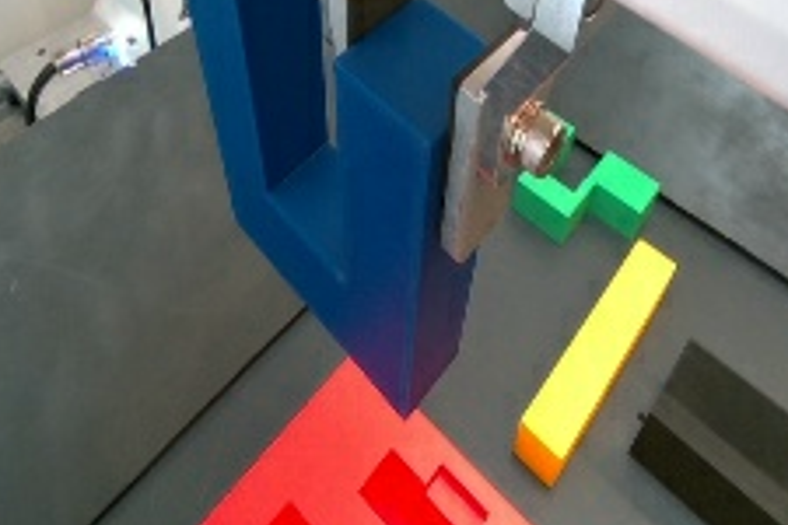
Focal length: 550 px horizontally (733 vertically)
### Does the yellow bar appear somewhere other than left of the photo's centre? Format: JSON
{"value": "yes"}

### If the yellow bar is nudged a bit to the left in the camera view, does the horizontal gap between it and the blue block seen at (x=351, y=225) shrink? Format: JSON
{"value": "yes"}

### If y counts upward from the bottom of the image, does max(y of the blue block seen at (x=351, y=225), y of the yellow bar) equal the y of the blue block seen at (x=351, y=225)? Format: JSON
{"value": "yes"}

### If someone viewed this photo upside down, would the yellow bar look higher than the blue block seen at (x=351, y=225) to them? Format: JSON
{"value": "yes"}

